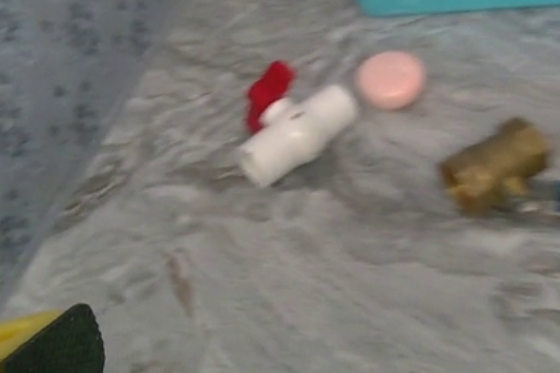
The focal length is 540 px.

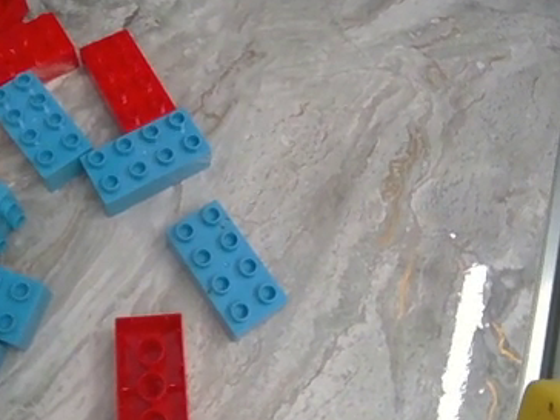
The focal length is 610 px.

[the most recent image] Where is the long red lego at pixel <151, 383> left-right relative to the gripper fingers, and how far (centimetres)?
left 2.8
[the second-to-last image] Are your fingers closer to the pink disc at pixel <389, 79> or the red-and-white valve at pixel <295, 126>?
red-and-white valve
